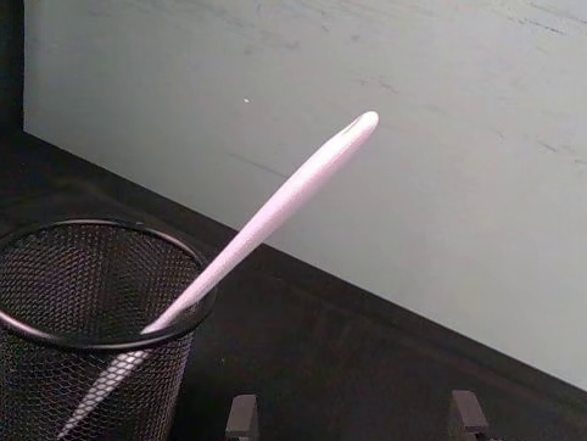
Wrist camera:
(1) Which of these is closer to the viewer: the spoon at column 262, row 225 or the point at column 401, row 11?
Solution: spoon at column 262, row 225
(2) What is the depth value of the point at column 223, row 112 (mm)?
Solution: 770
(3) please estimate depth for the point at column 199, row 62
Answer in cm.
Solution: 75.7
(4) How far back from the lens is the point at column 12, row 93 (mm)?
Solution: 861
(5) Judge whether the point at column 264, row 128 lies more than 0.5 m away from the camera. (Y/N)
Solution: Y
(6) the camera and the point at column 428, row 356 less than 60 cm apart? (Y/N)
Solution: Y
